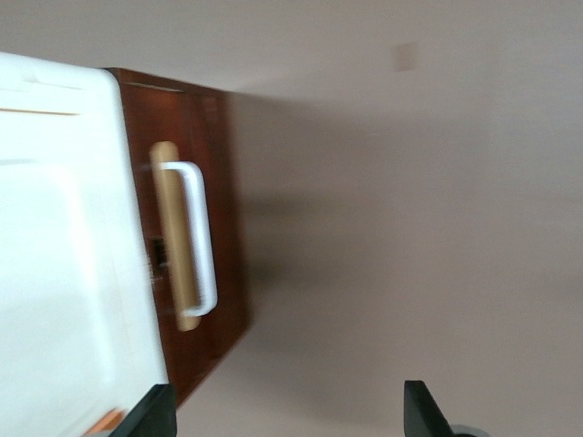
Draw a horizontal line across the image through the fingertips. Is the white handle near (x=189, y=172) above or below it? The white handle near (x=189, y=172) appears above the fingertips in the image.
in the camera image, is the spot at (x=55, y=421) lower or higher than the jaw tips In the camera image, the spot at (x=55, y=421) appears lower than the jaw tips.
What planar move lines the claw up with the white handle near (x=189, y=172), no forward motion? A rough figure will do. 11 centimeters to the left and 9 centimeters up, then it's aligned.
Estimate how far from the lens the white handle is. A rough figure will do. Roughly 39 centimeters.
